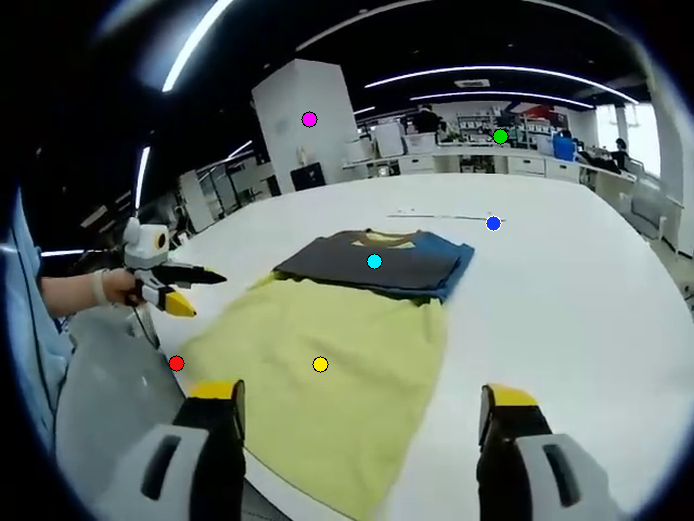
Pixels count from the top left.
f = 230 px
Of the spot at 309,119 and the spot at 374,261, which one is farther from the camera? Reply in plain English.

Between the spot at 374,261 and the spot at 309,119, the greater distance from the camera belongs to the spot at 309,119.

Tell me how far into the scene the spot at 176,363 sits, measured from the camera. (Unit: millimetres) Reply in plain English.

Looking through the camera, the spot at 176,363 is about 263mm away.

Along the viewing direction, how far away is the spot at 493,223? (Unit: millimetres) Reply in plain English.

The estimated depth of the spot at 493,223 from the camera is 413mm.

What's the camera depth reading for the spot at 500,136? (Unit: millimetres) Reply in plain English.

In camera coordinates, the spot at 500,136 has a depth of 3935mm.

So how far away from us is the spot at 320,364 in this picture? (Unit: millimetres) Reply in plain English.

Measured from the camera, the spot at 320,364 is 225mm away.

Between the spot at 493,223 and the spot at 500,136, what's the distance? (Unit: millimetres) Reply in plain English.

distance from the spot at 493,223 to the spot at 500,136 is roughly 5742mm

